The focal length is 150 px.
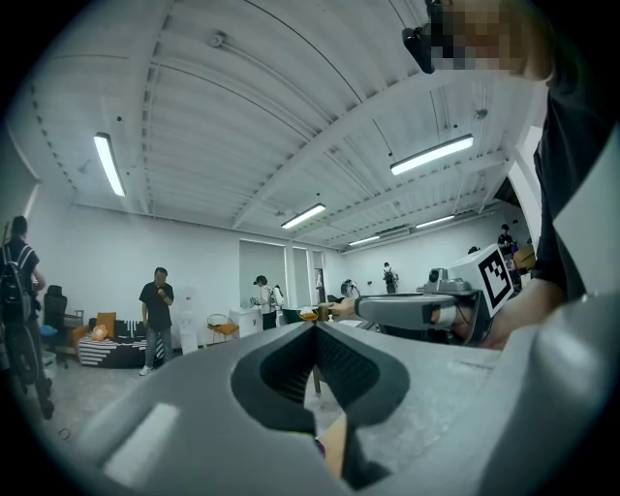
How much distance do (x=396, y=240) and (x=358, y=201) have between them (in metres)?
2.835

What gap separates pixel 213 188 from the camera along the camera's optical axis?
2045 mm

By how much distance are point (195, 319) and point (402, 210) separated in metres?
5.492

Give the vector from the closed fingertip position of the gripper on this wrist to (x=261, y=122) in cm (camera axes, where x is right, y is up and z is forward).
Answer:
(-53.2, 137.3, 106.7)

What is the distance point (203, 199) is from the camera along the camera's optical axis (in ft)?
7.382

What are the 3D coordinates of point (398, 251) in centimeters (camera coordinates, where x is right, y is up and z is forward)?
(319.3, -4.7, 492.1)

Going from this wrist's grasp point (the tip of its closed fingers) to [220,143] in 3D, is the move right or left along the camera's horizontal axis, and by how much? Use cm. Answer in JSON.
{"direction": "left", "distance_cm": 107.4}

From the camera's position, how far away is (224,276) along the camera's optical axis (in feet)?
9.808

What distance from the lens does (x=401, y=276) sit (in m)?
4.793

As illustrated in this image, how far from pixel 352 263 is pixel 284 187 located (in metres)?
4.642

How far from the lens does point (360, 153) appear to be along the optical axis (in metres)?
1.710

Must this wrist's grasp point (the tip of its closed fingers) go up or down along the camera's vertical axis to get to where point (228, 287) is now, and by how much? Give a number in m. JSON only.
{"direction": "down", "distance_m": 0.790}

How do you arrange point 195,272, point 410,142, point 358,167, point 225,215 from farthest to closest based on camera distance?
point 225,215
point 195,272
point 358,167
point 410,142

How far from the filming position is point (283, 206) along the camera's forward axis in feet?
9.699

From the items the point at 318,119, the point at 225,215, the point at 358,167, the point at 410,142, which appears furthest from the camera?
the point at 225,215

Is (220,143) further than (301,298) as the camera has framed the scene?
No

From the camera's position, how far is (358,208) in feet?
10.038

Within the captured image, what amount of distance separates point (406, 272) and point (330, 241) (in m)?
2.980

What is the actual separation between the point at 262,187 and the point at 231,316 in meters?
2.704

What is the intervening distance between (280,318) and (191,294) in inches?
89.14

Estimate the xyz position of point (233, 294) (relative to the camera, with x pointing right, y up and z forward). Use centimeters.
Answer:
(-178.7, -103.2, 304.1)

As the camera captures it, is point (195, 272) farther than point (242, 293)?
No

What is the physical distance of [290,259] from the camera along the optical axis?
456.8cm

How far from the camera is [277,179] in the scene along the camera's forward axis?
1901 mm

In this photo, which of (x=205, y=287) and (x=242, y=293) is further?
(x=242, y=293)

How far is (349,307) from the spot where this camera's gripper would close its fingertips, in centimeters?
450.8

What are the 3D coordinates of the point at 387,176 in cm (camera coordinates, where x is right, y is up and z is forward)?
(130.7, 126.4, 219.1)
